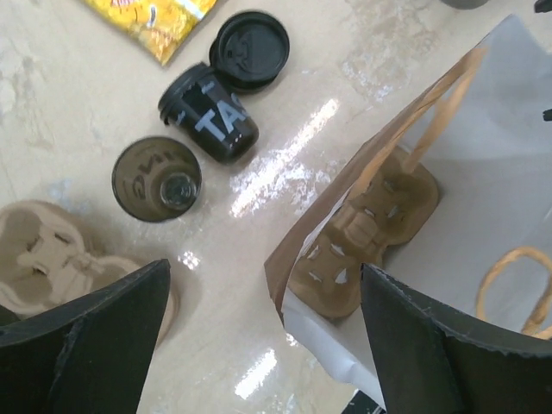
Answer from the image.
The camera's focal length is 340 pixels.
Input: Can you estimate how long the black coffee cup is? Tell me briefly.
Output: around 10.5 cm
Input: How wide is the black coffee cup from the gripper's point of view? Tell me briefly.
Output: I'd say 6.8 cm.
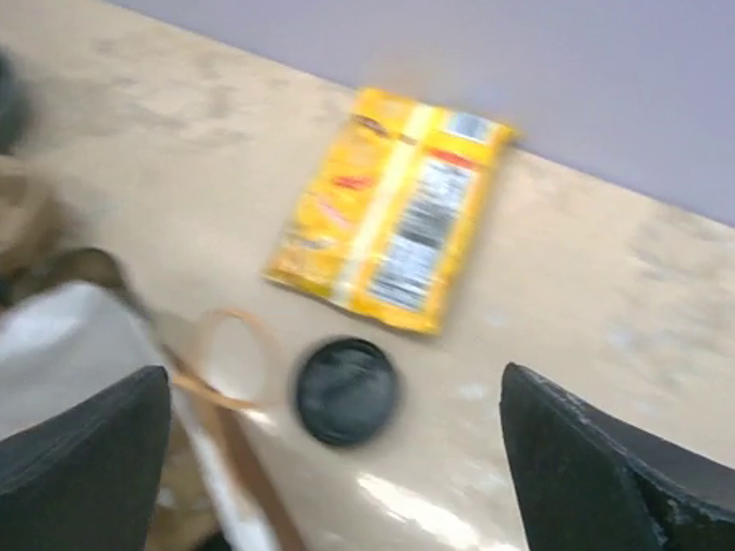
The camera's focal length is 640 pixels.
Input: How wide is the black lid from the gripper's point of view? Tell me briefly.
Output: I'd say 9.7 cm.
